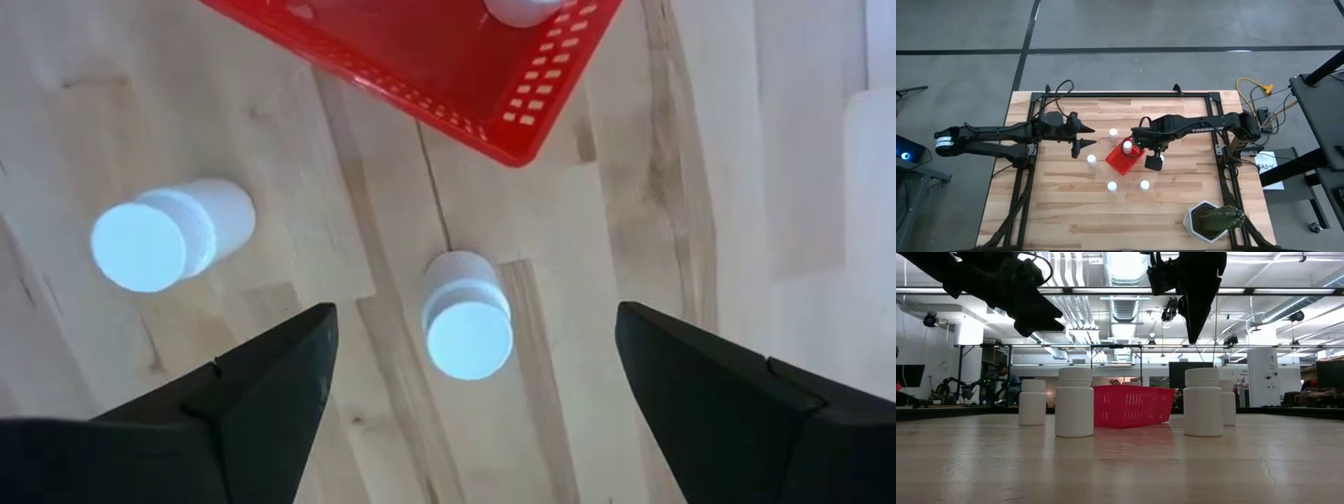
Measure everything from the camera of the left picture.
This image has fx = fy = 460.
How far is the upright white bottle seen at (468,316) from where the fingertips are?
The distance from the fingertips to the upright white bottle seen at (468,316) is 3 inches.
Please estimate how far the red basket seen at (461,70) lies ahead of the gripper tips along its pointing axis.
Only counting the approach direction, the red basket seen at (461,70) is forward of the fingertip plane by 6 inches.
how much to move the arm left or right and up or down so it lines up with the red basket seen at (461,70)
Depth aside, aligning with the red basket seen at (461,70) needs a move of 0 inches left and 2 inches up.
